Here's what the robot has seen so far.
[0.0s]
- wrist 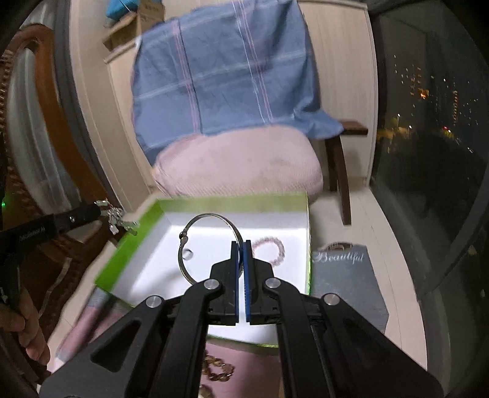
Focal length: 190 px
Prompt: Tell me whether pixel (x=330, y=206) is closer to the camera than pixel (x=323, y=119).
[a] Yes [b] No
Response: [b] No

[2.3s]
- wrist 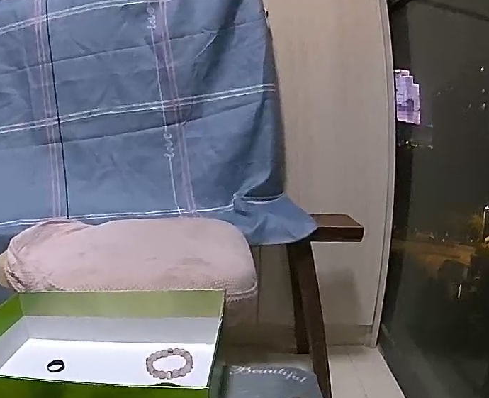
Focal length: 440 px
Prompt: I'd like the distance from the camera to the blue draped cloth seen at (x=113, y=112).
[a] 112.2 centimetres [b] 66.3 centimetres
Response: [a] 112.2 centimetres

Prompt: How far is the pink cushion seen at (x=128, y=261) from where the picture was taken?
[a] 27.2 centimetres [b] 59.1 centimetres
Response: [b] 59.1 centimetres

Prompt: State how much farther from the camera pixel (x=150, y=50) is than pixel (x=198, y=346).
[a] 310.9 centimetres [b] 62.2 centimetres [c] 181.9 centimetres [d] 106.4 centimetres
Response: [b] 62.2 centimetres

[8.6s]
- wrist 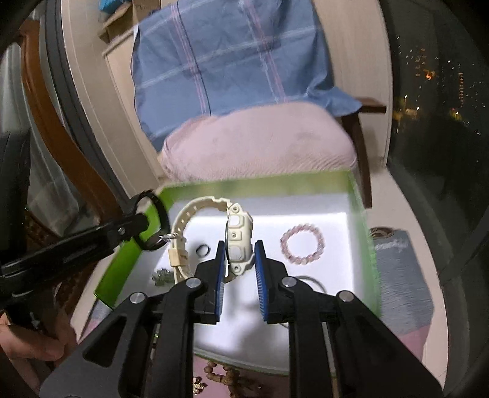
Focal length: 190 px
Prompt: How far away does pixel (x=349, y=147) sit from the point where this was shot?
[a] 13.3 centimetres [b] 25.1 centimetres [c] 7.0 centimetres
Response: [b] 25.1 centimetres

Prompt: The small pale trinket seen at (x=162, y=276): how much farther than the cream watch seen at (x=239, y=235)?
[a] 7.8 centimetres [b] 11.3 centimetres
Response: [b] 11.3 centimetres

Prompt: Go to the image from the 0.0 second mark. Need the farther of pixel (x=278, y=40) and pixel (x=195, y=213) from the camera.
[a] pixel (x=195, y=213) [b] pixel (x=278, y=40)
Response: [b] pixel (x=278, y=40)

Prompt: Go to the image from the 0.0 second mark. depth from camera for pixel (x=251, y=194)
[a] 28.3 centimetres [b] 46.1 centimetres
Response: [a] 28.3 centimetres

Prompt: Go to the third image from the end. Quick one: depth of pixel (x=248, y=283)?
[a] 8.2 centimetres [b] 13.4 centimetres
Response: [a] 8.2 centimetres

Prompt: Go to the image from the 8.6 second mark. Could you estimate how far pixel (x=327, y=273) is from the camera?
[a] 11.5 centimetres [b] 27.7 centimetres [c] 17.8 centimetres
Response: [c] 17.8 centimetres

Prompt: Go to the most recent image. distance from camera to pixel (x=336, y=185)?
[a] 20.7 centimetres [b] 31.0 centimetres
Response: [a] 20.7 centimetres

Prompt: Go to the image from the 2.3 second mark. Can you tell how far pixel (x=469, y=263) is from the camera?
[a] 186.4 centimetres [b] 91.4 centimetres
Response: [b] 91.4 centimetres

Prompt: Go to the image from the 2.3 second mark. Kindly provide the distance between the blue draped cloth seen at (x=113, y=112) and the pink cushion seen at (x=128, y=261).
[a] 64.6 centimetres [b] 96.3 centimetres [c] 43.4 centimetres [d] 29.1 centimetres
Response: [a] 64.6 centimetres

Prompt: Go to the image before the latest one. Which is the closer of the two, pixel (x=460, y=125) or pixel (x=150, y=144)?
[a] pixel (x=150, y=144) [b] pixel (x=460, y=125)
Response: [b] pixel (x=460, y=125)

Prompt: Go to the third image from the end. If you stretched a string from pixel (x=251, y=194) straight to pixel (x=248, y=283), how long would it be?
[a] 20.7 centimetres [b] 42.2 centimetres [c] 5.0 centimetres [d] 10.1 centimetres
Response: [a] 20.7 centimetres

